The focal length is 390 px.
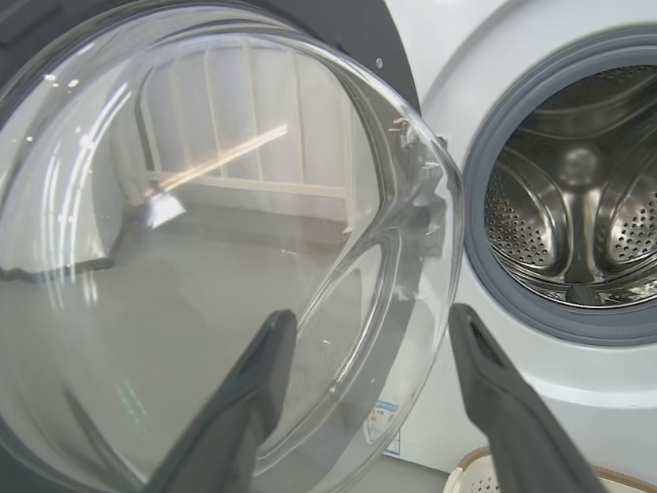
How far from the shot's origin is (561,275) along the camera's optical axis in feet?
2.233

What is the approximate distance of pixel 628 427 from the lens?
1.351ft

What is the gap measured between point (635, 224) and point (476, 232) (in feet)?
1.354

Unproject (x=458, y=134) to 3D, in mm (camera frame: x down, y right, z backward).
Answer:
(-116, 134, -391)

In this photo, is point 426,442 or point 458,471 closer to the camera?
point 458,471

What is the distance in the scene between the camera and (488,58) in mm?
353

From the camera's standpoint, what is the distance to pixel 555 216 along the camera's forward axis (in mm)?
653

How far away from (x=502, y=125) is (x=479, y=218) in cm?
9.8

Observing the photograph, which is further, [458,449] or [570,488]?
[458,449]

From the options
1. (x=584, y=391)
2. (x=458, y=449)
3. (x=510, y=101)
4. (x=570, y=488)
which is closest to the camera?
(x=570, y=488)

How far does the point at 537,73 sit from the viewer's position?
34.0 centimetres

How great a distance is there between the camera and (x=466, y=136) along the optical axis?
388mm

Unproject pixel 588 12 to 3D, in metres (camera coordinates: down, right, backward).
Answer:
(-0.203, 0.223, -0.305)

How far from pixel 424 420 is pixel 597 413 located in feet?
0.735

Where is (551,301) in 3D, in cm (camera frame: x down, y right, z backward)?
(6.6, 26.3, -43.2)

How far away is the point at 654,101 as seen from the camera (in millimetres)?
510

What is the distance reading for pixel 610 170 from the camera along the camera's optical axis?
588mm

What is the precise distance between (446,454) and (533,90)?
0.496m

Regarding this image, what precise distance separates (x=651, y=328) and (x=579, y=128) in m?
0.342

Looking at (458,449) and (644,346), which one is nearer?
(644,346)

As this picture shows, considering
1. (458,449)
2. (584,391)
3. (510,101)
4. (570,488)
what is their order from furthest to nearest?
(458,449), (584,391), (510,101), (570,488)

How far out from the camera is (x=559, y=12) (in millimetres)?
315

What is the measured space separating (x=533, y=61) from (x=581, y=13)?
5.2 cm
